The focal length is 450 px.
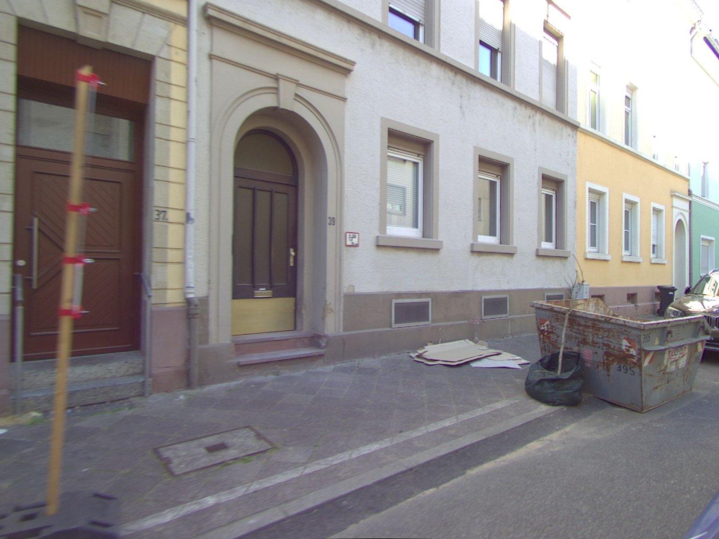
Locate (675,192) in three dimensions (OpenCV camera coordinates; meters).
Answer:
(11.06, -2.61, 15.11)

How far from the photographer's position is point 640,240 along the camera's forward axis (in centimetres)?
1328

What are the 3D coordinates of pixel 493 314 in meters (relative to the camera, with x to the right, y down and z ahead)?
(2.58, 0.84, 8.47)

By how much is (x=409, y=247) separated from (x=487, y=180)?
3.46 meters

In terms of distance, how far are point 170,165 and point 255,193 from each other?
4.35 feet

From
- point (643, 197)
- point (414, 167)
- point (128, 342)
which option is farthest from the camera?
point (643, 197)

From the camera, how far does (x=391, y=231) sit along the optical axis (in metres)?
7.24

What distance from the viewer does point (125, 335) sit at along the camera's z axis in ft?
17.3

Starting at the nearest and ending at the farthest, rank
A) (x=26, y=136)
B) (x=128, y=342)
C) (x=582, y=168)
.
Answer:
(x=26, y=136) < (x=128, y=342) < (x=582, y=168)

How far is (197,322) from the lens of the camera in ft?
16.4

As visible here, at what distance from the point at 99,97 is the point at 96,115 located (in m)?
0.10

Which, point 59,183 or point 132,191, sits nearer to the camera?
point 59,183

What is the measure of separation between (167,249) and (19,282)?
143 cm

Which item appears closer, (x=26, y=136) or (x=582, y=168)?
(x=26, y=136)

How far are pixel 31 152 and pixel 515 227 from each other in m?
7.94

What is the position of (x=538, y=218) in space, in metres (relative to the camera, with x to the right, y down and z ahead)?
(3.95, -1.08, 9.64)

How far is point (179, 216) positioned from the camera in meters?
5.04

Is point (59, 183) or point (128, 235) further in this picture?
point (128, 235)

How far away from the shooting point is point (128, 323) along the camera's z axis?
530 centimetres

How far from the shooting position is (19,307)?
470 cm

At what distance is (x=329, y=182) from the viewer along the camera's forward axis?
6230 mm

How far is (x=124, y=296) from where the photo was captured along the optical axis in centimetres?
531

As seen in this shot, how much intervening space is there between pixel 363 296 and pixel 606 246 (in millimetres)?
8569
